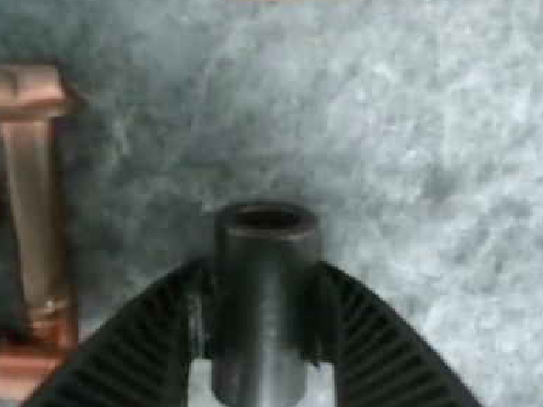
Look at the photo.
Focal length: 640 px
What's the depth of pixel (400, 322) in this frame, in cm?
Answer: Roughly 10.4 cm.
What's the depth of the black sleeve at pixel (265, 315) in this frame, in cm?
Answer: Roughly 10.9 cm.
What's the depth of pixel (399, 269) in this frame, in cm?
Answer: Roughly 12.3 cm.
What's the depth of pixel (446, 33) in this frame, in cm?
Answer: Roughly 11.5 cm.
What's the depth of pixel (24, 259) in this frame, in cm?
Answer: Roughly 12.0 cm.
